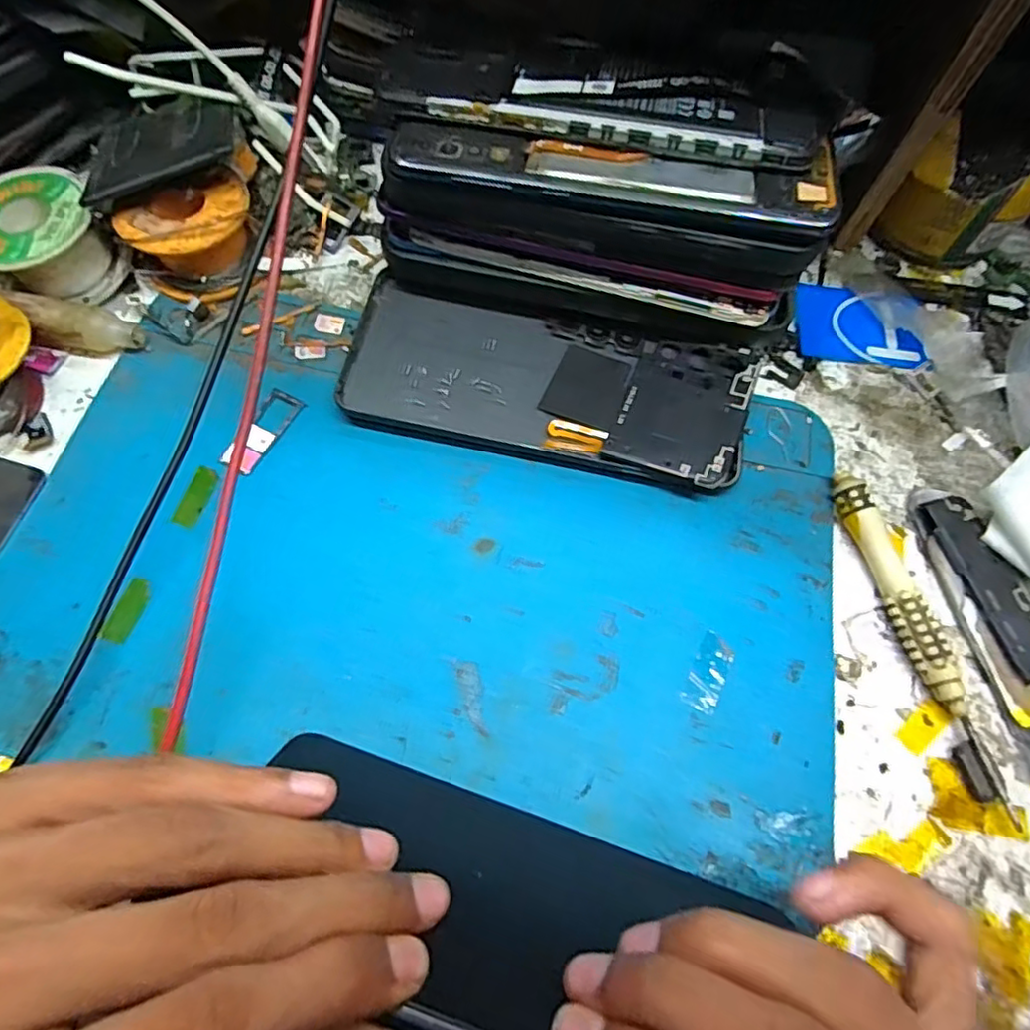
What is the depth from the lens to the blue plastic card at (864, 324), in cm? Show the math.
Opposite edges: (793, 326), (920, 340)
Real size across the view ≈ 5.8 cm
Size in pixels = √((920 − 793)² + (340 − 326)²) = 128 px
Focal length ≈ 610 px
Distance from the camera = focal length × real size ÷ size in pixels = 610 × 5.8 ÷ 128 = 27.6 cm
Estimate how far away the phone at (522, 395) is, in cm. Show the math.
Opposite edges: (351, 343), (744, 428)
Real size across the view ≈ 16.5 cm
Size in pixels = √((744 − 351)² + (428 − 343)²) = 402 px
Distance from the camera = focal length × real size ÷ size in pixels = 610 × 16.5 ÷ 402 = 25.0 cm
